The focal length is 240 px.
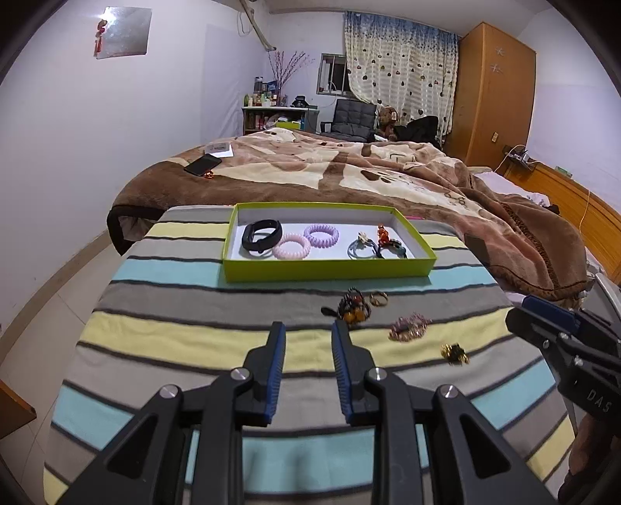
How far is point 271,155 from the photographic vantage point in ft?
3.11

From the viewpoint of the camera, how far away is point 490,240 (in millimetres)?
592

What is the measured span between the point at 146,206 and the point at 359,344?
0.71 meters

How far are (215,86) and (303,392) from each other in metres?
2.33

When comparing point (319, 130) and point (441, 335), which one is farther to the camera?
point (319, 130)

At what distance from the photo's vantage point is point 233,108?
194.0cm

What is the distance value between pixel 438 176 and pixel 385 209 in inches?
31.77

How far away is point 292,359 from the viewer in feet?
0.65

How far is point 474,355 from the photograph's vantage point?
0.20 meters

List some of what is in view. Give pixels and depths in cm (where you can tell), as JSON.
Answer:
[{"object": "cloth", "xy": [163, 334], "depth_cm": 19.7}, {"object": "lime-green tray", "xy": [326, 270], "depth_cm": 27.4}, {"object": "black band", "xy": [262, 234]}, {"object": "lilac coil", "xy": [321, 234], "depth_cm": 36.3}, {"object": "pink coil", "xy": [292, 246], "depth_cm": 33.1}]

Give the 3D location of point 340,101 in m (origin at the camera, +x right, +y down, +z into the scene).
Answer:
(0.352, -1.780, 2.107)

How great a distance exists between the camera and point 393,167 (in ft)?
3.37

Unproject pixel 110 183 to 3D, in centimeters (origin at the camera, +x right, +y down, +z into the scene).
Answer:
(-118.6, -50.2, 100.1)

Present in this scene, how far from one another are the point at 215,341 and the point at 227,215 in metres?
0.25

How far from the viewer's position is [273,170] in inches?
31.11

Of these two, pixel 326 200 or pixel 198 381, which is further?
pixel 326 200

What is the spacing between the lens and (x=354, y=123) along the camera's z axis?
2.14 meters

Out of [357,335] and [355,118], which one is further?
[355,118]
